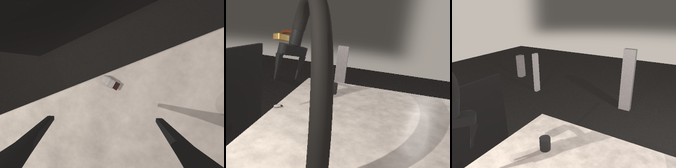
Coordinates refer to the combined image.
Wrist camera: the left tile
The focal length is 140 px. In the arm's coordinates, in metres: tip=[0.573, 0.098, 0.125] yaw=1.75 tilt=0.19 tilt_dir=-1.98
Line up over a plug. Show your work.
Plug: at (110, 82)
Spot straight below the gripper: (115, 95)
Gap right in the image: about -0.009 m
Gap up in the image: about 0.025 m
Image right, in the arm's axes = (cos(yaw), sin(yaw)) = (cos(1.75), sin(1.75)) = (-0.178, 0.984)
Image up, in the arm's axes = (-sin(yaw), cos(yaw)) = (-0.984, -0.178)
Move = gap right * image right + gap up * image up = -0.009 * (-0.178, 0.984) + 0.025 * (-0.984, -0.178) = (-0.023, -0.013) m
Target = tip + move = (0.573, 0.098) + (-0.023, -0.013) = (0.550, 0.085) m
Distance to move = sqrt((-0.023)^2 + (-0.013)^2) = 0.026 m
Already lined up (within 0.02 m)? 0.026 >= 0.02, so no
